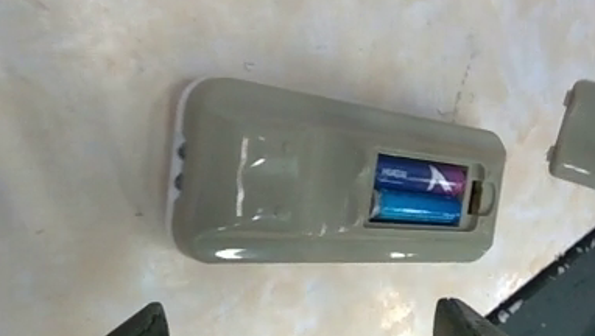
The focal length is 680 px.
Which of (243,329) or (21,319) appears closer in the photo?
(21,319)

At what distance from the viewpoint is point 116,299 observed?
178 millimetres

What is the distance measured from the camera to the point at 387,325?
0.246 m

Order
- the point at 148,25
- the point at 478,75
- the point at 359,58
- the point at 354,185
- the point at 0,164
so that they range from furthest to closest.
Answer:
the point at 478,75 → the point at 359,58 → the point at 354,185 → the point at 148,25 → the point at 0,164

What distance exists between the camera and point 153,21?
0.178m

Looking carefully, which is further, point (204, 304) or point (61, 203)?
point (204, 304)

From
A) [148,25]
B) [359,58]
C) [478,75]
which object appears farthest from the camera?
[478,75]

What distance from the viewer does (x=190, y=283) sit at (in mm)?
192

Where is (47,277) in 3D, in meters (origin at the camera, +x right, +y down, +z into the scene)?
(-0.062, 0.027, 0.166)

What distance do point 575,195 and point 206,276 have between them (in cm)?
20.2

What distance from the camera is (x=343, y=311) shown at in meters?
0.231

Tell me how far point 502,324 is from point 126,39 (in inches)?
8.00

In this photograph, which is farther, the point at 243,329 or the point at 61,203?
the point at 243,329

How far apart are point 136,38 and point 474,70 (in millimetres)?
138

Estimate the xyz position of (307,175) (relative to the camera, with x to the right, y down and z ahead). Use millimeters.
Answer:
(3, 2, 186)

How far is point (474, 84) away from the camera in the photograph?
262 mm

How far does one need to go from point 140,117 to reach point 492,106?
15.1 cm

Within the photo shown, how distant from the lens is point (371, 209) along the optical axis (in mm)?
205

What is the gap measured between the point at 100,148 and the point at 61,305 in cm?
4.1

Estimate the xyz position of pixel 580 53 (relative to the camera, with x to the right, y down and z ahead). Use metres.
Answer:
(0.127, -0.051, 0.306)

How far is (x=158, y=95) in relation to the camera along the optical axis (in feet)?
0.592

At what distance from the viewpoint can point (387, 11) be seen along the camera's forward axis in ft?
0.751

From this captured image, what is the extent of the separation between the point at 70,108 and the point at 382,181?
3.64 inches
